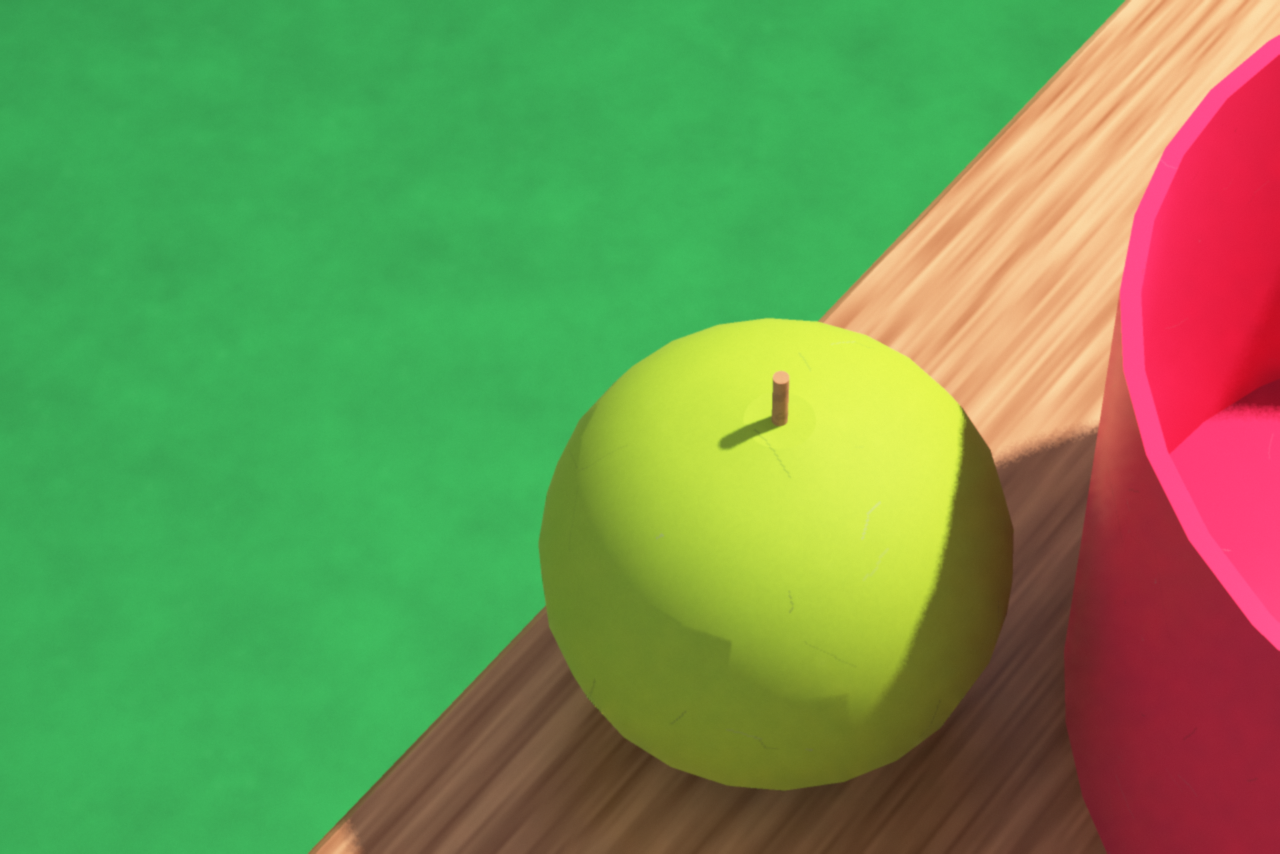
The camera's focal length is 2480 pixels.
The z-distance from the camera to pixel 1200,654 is 339 millimeters.
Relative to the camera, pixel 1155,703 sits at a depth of 360 millimeters.
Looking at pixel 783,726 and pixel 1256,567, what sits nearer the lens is pixel 783,726.
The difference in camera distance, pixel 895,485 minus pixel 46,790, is -857 millimeters.
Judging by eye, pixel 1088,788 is 407 millimeters from the camera.
